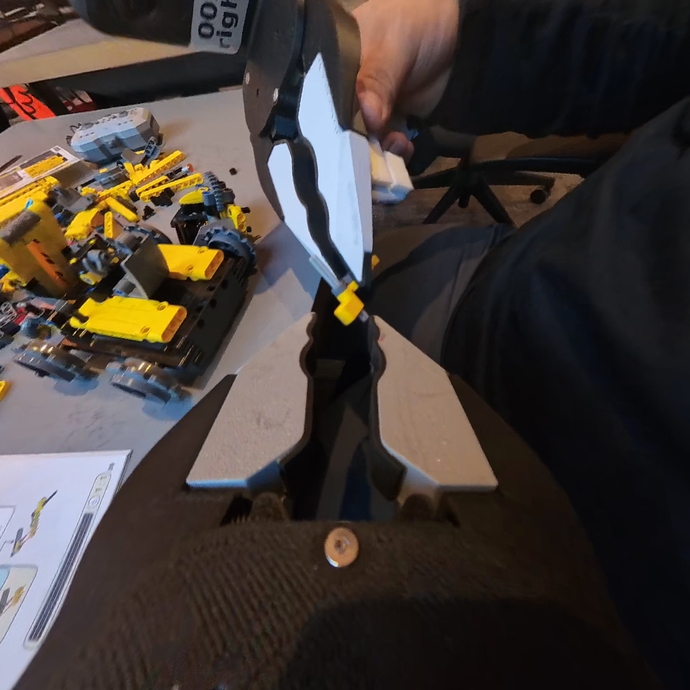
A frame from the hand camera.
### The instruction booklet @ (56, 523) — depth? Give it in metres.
It's 0.152 m away.

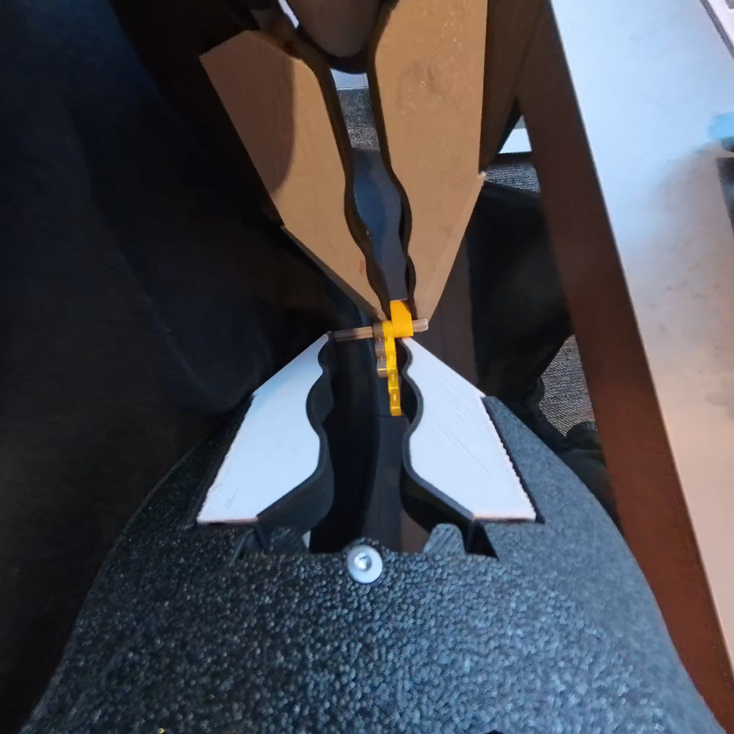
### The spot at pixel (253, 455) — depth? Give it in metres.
It's 0.076 m away.

